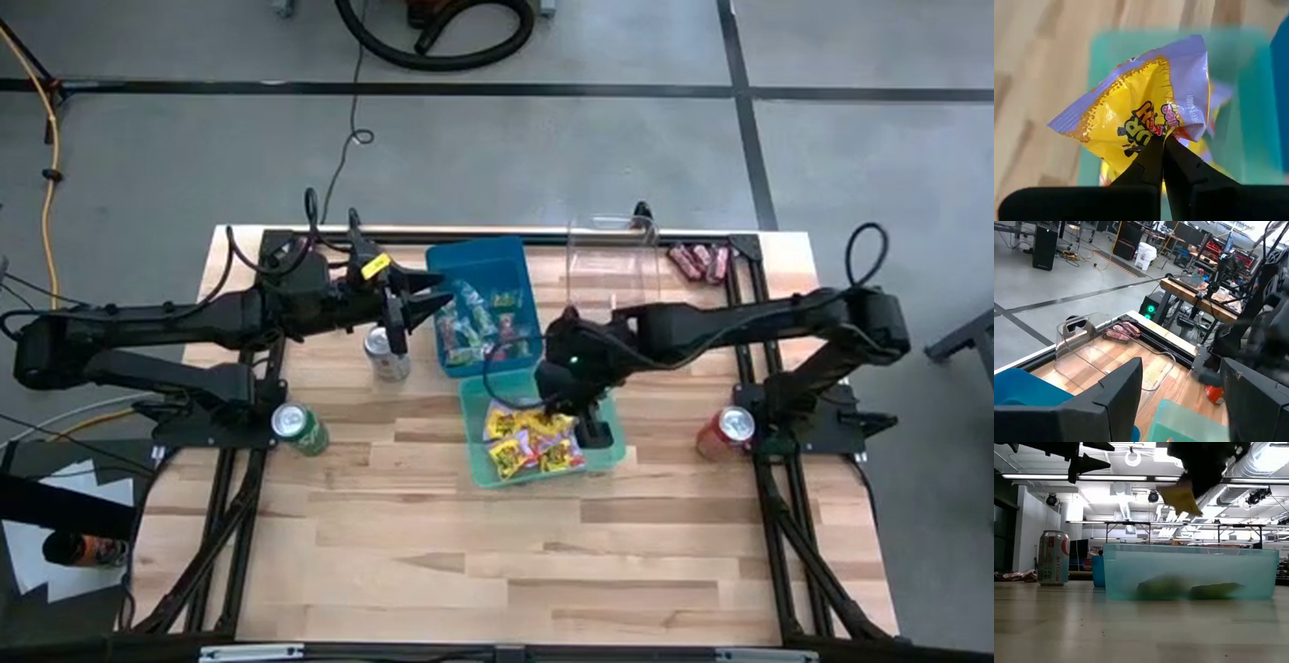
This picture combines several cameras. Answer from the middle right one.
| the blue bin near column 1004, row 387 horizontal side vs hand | left |
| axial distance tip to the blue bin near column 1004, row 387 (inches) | 7.4 |
